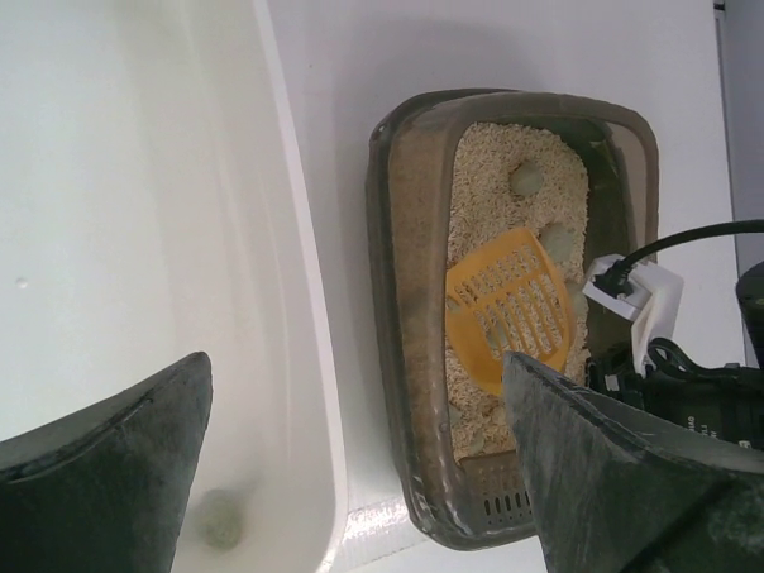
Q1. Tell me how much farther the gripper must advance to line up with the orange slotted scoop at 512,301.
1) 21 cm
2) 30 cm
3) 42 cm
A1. 1) 21 cm

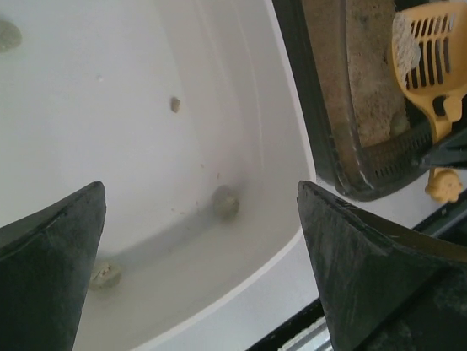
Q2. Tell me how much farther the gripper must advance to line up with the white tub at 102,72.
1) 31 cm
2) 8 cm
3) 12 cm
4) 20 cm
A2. 4) 20 cm

